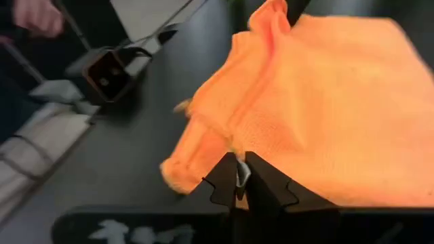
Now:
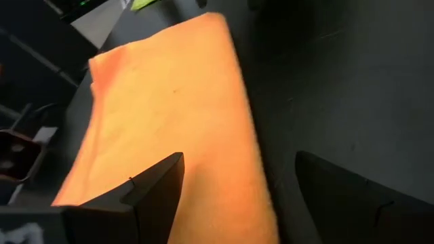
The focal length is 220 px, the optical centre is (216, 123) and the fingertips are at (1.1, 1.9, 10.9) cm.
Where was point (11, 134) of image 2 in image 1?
[113, 56]
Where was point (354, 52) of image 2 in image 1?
out of view
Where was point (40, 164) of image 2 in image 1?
[123, 94]
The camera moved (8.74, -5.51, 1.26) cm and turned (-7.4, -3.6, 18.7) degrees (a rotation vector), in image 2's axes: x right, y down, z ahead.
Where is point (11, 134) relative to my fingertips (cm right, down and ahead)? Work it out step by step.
Same point in image 1: (113, 56)
Lens distortion: small
With the camera's turn undone = (113, 56) rotated by (7.4, 3.6, -18.7) degrees = (105, 62)
Disparity in x = 105 − 11 = 94 px
Pixels from centre = 105 − 216 = -111 px
Depth = (focal length × move right − pixels from centre × move ahead) / disparity = (220 × 8.74 − (-111) × 1.26) / 94 = (1922.8 − (-139.86)) / 94 = 2062.66 / 94 = 21.9 cm
Right of the camera ≈ -20.8 cm
Down from the camera ≈ 1.2 cm
Offset = (right, down, depth) − fingertips = (-20.8, 1.2, 21.9) − (1.1, 1.9, 10.9) = (-21.9, -0.7, 11.0) cm
Between the fingers? no
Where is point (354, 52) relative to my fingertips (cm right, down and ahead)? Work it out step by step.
Same point in image 1: out of view, so can't triangulate
Depth by eye ≈ 11.6 cm
Right of the camera = (x − centre x) × depth / focal length = (354 − 216) × 11.6 / 220 = 7.3 cm
Down from the camera = (y − centre y) × depth / focal length = (52 − 123) × 11.6 / 220 = -3.7 cm
Offset = (right, down, depth) − fingertips = (7.3, -3.7, 11.6) − (1.1, 1.9, 10.9) = (6.2, -5.6, 0.7) cm
Between the fingers? no
